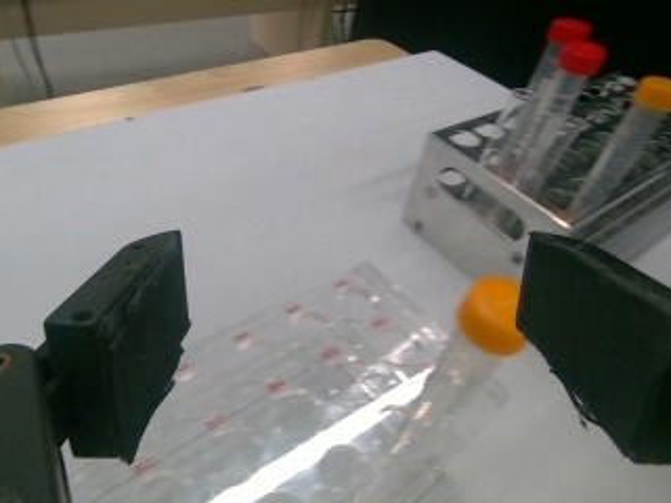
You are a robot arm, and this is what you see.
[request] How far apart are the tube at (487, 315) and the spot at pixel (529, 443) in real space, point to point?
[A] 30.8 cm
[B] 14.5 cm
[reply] [B] 14.5 cm
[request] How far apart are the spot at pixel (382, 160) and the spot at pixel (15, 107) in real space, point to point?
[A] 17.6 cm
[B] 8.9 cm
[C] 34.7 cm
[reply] [C] 34.7 cm
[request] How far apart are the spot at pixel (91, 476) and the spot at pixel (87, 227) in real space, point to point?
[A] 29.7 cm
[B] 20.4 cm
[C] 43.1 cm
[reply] [B] 20.4 cm
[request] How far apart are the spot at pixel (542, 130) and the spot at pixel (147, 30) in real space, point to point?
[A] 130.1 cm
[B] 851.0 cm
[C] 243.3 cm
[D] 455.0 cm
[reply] [C] 243.3 cm
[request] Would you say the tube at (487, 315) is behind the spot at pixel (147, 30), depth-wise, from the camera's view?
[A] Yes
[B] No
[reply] [B] No
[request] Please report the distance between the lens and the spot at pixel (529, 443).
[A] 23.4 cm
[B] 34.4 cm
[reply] [A] 23.4 cm
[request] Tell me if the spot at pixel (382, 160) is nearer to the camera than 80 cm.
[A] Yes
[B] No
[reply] [A] Yes
